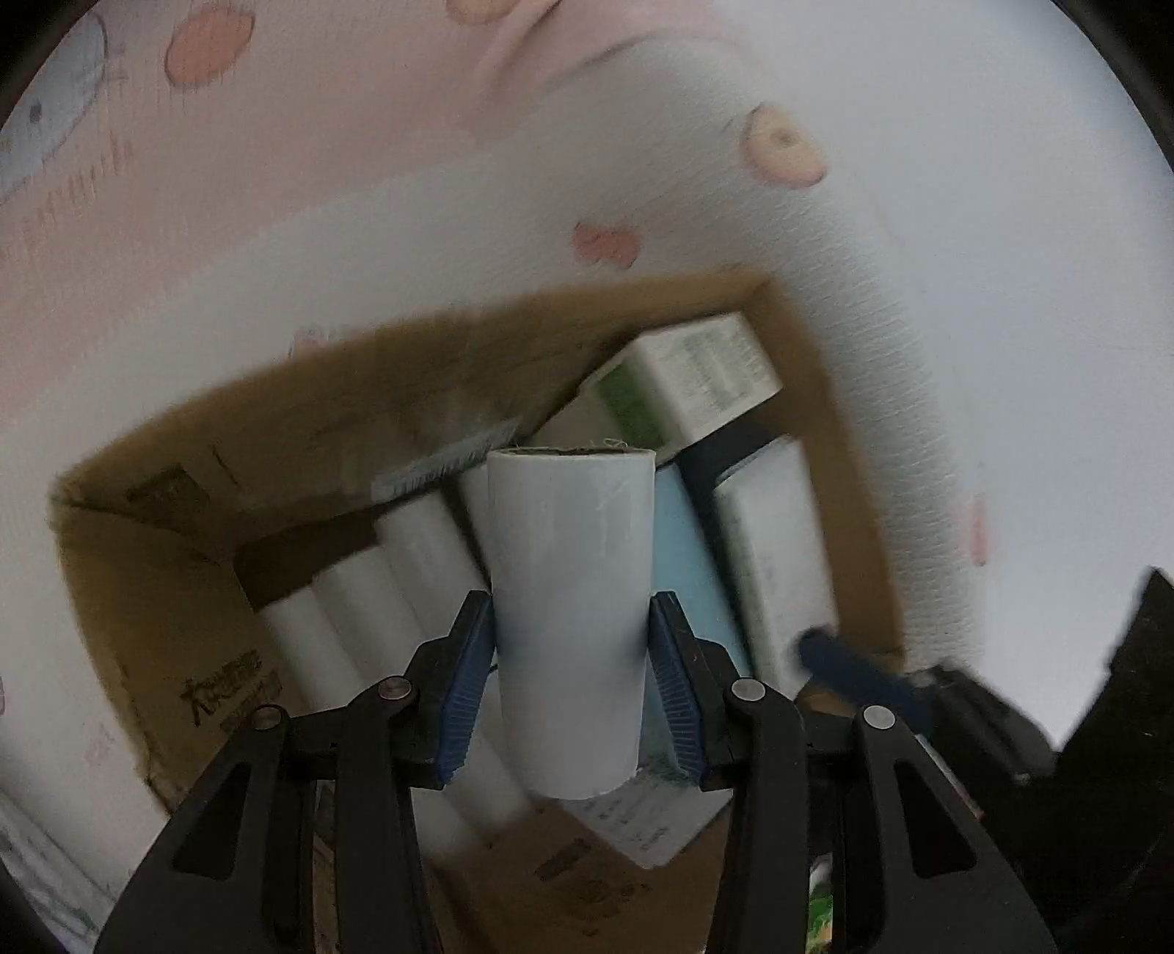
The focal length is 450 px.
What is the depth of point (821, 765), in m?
0.063
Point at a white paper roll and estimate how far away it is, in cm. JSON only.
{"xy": [572, 518], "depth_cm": 10.1}
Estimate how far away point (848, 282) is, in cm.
18.8
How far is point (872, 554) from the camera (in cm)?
21.9
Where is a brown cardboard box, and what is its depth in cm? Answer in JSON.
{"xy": [344, 428], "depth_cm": 13.2}
